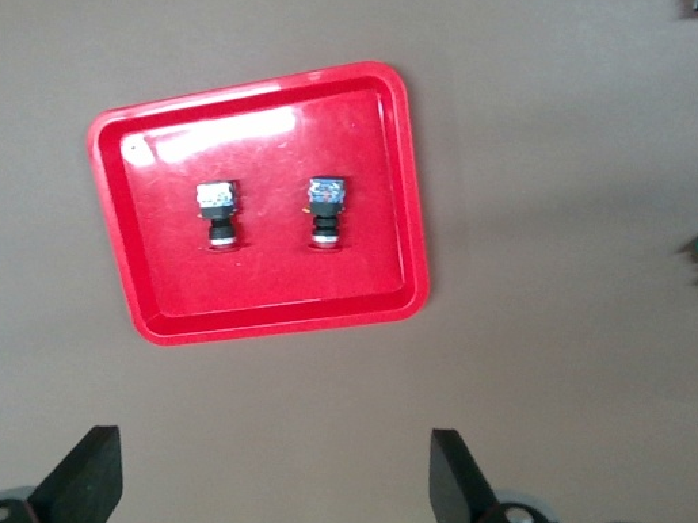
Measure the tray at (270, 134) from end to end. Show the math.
Real size ≈ 33.4 cm
Edge pixels: (108, 227), (417, 186)
Size in the image = √((417 - 108)² + (227 - 186)²) = 312 px
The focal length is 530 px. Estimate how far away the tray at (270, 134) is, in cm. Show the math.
Depth = focal length × real size / size in the image = 530 × 33.4 / 312 = 56.7 cm
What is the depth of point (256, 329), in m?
0.587
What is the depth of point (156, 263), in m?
0.607
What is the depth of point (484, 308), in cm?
57.8
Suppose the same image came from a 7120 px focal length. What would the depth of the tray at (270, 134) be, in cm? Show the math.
Depth = focal length × real size / size in the image = 7120 × 33.4 / 312 = 762.2 cm
